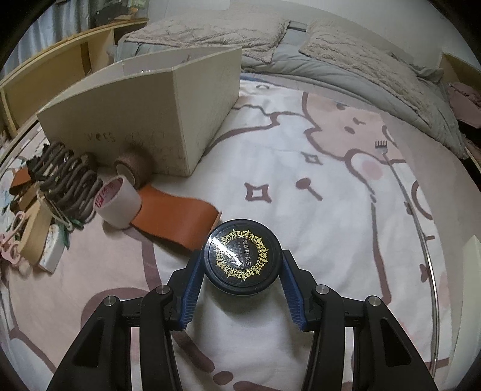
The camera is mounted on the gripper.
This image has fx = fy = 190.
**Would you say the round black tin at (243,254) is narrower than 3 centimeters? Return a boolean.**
False

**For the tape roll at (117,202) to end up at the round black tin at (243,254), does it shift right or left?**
Right

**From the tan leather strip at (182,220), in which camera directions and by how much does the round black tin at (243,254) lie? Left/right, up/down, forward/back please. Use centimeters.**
4.7 centimeters to the right, 1.7 centimeters down, 3.5 centimeters back

